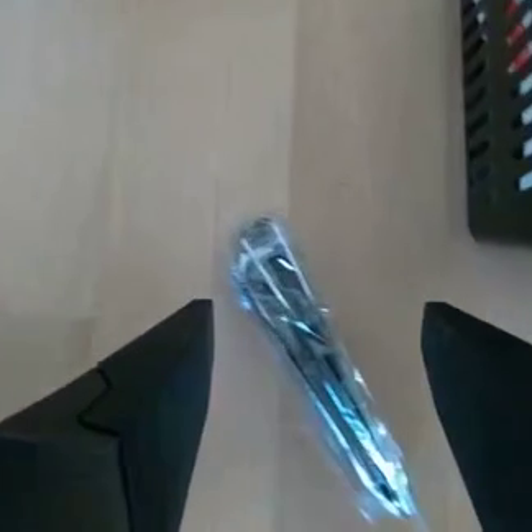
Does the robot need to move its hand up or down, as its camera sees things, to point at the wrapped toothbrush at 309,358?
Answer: Down.
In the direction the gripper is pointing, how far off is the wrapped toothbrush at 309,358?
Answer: About 0.9 centimetres.
